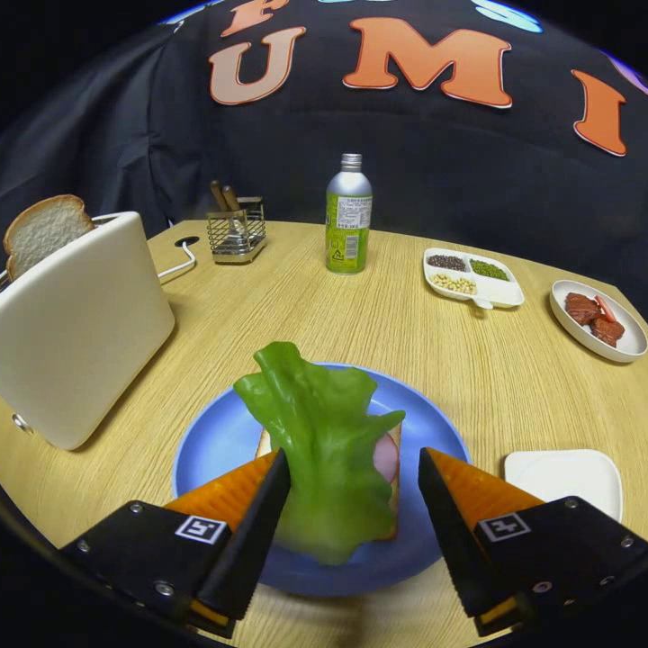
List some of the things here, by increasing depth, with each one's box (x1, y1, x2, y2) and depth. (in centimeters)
1. green bottle: [325, 153, 373, 274]; 33.8 cm
2. red meat piece: [565, 292, 601, 326]; 36.1 cm
3. white divided tray: [423, 248, 525, 310]; 38.9 cm
4. metal wire basket: [207, 197, 266, 264]; 41.4 cm

